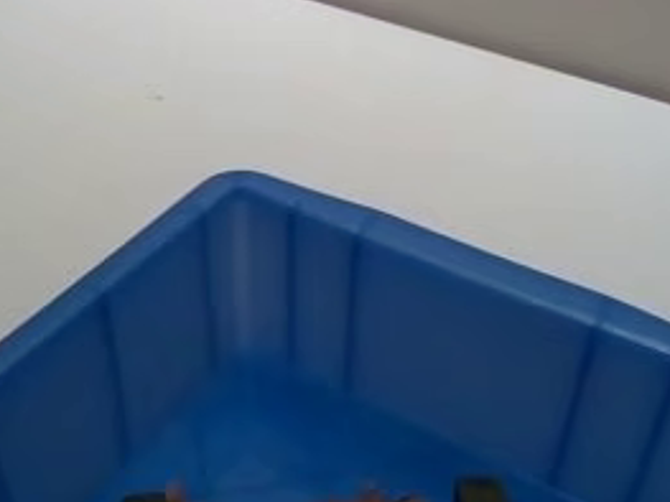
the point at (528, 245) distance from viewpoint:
16.2 inches
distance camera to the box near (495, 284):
11.1 inches
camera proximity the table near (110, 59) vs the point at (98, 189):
the point at (98, 189)
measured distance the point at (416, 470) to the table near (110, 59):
11.9 inches
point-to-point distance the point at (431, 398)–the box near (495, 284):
2.1 inches
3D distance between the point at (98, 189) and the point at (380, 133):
5.3 inches
